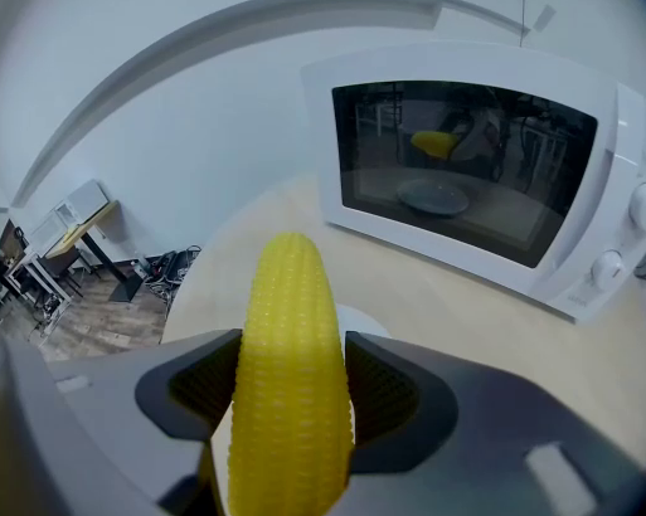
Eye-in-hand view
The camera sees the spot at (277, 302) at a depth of 8.4 cm.
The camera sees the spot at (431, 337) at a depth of 19.0 cm.
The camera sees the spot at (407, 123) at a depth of 16.5 cm.
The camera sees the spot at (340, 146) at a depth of 22.9 cm.
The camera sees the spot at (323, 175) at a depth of 27.9 cm.
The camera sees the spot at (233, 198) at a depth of 113.4 cm.
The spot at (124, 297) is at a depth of 115.0 cm.
